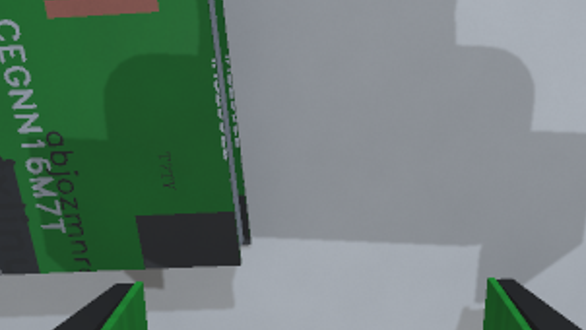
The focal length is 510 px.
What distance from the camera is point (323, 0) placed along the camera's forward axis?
0.432 feet

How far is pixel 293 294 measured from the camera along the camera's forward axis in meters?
0.156

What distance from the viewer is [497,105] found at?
0.436ft

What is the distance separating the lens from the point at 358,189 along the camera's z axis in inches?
5.69

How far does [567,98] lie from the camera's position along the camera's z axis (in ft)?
0.426

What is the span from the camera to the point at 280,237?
0.152 meters
